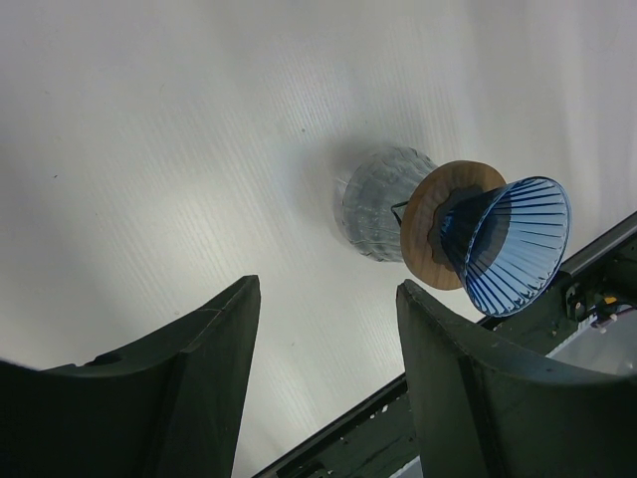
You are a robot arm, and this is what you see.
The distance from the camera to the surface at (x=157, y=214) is 296 mm.
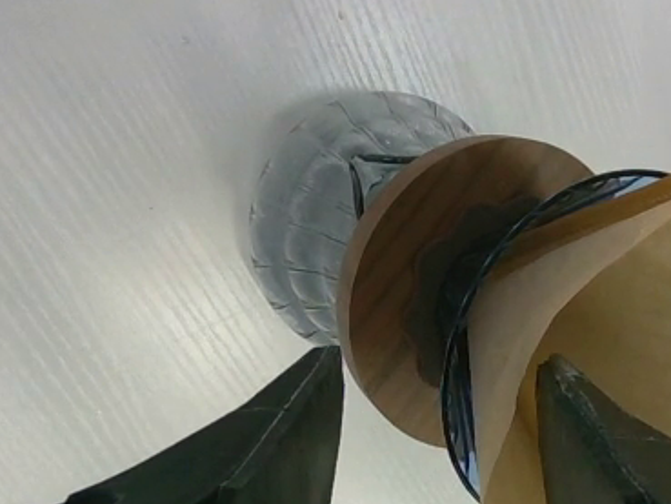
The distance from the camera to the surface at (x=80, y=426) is 290 mm.
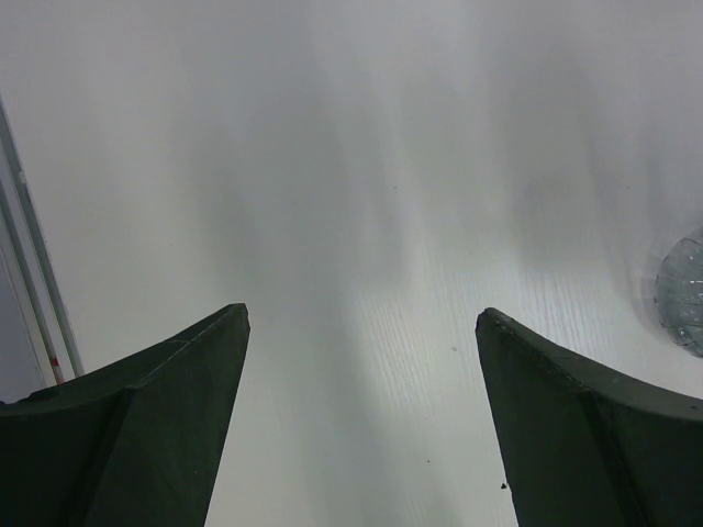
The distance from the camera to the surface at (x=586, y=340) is 346 mm.
